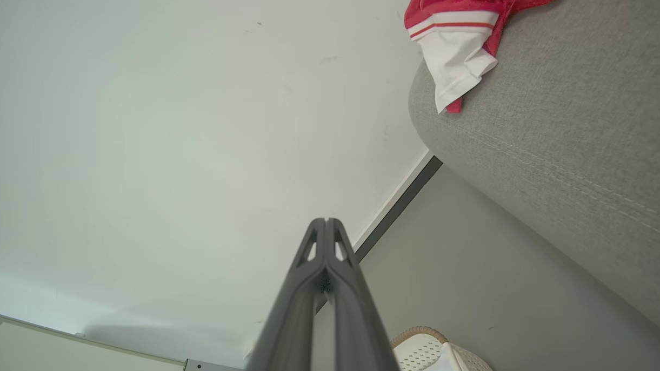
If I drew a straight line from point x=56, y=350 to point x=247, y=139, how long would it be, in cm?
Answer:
~81.3 centimeters
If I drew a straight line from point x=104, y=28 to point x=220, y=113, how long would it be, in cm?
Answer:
~27.4 centimeters
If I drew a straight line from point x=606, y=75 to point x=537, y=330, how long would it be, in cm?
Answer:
~42.4 centimeters
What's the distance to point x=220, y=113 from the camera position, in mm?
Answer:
~652 millimeters
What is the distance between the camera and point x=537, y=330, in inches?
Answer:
~15.9 inches
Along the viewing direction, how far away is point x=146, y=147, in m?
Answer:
~0.661 meters
